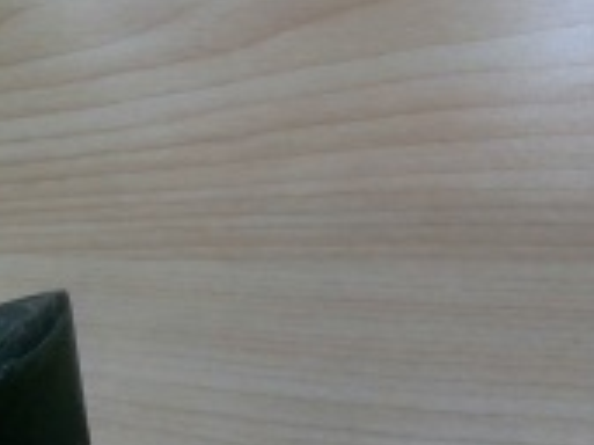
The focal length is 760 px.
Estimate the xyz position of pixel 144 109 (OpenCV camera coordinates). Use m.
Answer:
(-0.035, -0.026, 0.184)

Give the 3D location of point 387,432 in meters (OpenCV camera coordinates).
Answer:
(0.015, 0.034, 0.118)

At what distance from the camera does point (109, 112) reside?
0.609ft

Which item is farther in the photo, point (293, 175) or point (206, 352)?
point (293, 175)

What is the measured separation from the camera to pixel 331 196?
15.3 centimetres

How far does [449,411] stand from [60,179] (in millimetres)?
103

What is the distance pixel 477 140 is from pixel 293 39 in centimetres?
5.8

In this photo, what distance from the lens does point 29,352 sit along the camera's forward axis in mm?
80

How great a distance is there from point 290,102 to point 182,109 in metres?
0.03

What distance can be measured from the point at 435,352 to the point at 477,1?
97mm

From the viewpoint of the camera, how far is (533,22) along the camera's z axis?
0.17m

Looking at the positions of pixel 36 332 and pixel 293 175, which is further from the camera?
pixel 293 175

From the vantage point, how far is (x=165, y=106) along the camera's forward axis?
18.3cm

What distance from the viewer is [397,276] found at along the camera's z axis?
5.40 inches

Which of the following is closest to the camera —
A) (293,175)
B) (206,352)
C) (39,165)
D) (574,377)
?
(574,377)

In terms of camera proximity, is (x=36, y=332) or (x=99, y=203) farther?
(x=99, y=203)

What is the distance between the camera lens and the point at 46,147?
0.599 ft

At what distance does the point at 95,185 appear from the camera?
6.73 inches

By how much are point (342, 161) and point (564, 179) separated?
0.04m

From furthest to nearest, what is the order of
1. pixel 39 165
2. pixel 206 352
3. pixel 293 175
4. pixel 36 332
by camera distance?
pixel 39 165
pixel 293 175
pixel 206 352
pixel 36 332

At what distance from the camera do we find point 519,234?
0.14 metres

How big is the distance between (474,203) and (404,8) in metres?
0.07

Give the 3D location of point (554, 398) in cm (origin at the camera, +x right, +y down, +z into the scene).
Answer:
(4.1, 2.8, 11.5)
